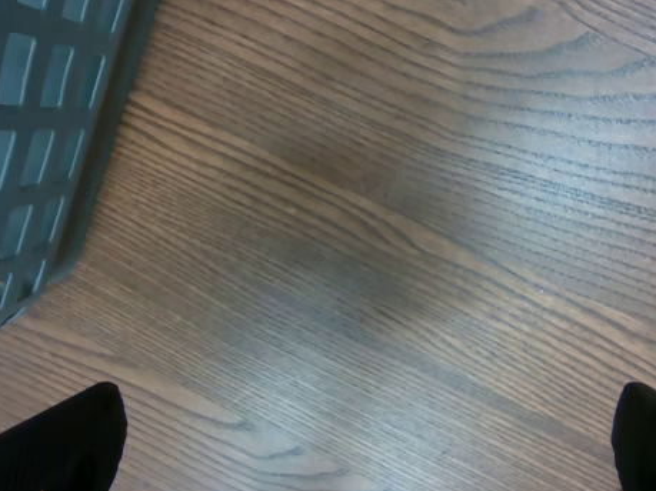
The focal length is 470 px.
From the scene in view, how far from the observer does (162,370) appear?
12.05 inches

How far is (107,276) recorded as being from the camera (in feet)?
0.984

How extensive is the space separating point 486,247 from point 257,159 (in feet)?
0.449

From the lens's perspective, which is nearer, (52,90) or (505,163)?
(52,90)

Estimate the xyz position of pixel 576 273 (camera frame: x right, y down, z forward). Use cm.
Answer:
(13.6, 1.5, 24.3)

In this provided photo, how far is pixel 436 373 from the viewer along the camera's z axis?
0.885 ft

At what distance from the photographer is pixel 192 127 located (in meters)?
0.270

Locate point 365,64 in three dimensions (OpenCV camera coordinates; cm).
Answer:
(2.0, -9.6, 24.4)

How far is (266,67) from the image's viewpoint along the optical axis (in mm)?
255

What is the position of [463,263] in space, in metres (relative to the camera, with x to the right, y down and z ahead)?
(0.076, 0.010, 0.254)

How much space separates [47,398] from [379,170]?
0.273m

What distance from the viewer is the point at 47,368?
1.061 feet

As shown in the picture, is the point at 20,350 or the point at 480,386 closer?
the point at 480,386

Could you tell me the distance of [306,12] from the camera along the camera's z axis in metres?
0.245

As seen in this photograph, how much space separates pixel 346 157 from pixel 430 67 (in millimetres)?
64

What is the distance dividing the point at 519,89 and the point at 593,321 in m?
0.133

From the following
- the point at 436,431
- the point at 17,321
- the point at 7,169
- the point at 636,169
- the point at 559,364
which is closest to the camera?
the point at 7,169

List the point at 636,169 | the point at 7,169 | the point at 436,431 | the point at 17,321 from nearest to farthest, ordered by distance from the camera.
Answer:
1. the point at 7,169
2. the point at 636,169
3. the point at 436,431
4. the point at 17,321

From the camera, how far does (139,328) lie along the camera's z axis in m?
0.303

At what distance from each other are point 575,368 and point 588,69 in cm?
16.2

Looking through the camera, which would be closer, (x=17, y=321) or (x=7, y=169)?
(x=7, y=169)

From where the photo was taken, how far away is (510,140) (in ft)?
0.776

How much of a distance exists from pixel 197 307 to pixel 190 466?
114 millimetres
